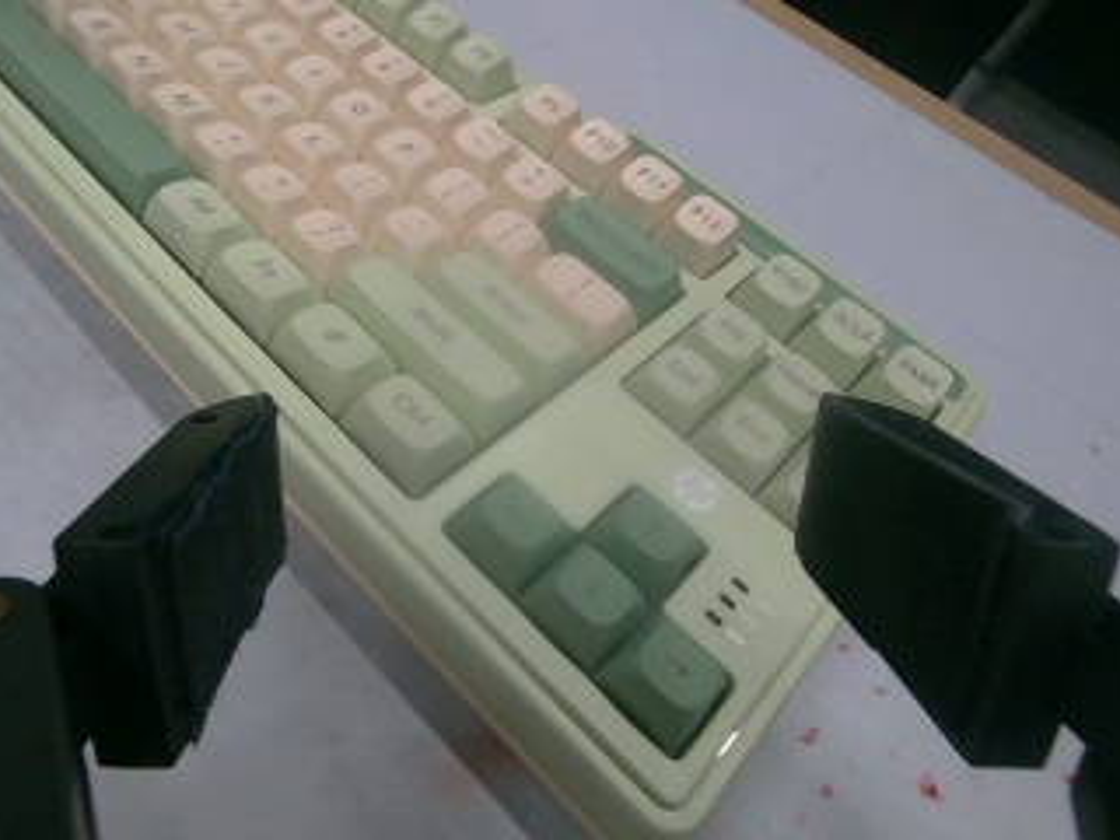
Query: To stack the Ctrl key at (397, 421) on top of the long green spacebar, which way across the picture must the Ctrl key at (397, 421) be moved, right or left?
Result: left
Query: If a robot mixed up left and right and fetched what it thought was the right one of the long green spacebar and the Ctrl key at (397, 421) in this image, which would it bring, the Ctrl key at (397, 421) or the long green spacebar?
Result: the long green spacebar
